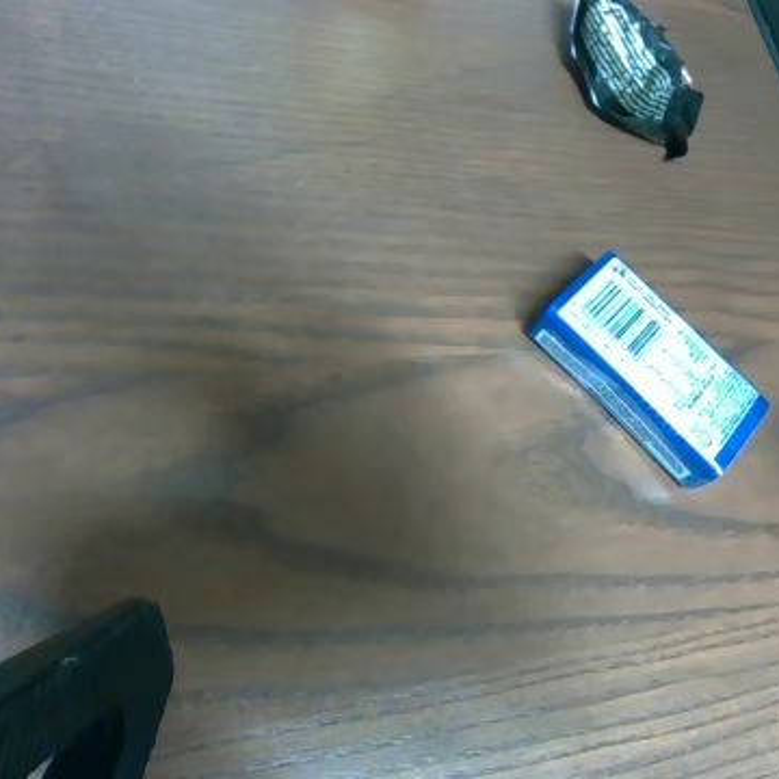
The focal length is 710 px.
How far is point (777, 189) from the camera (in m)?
0.312
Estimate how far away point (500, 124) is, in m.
0.273
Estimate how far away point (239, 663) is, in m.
0.178
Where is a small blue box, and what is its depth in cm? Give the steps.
Location: (648, 371)
Opposite edges: (565, 287), (737, 457)
Size in pixels = √((737 - 565)² + (457 - 287)²) = 242 px
Physical size ≈ 7.7 cm
Distance from the camera = focal length · physical size / size in pixels = 710 · 7.7 / 242 = 22.6 cm
